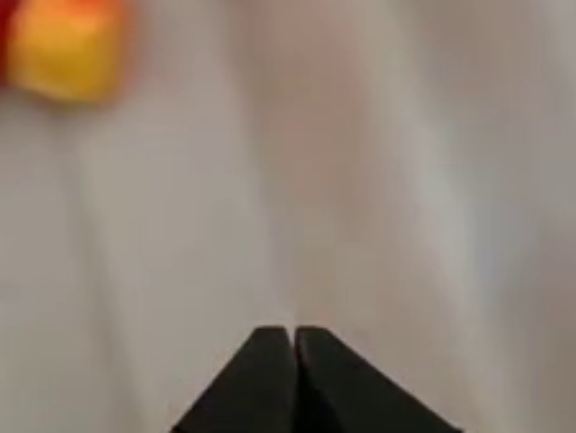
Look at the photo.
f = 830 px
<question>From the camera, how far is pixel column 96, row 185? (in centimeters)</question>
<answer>21.1 cm</answer>
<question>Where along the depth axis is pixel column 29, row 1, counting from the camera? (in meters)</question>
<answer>0.193 m</answer>
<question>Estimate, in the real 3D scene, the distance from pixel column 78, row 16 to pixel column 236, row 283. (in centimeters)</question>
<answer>7.5 cm</answer>
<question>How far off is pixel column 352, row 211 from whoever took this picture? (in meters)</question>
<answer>0.210 m</answer>
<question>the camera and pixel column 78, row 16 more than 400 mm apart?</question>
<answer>No</answer>
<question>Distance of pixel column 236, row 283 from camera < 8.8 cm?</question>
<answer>No</answer>
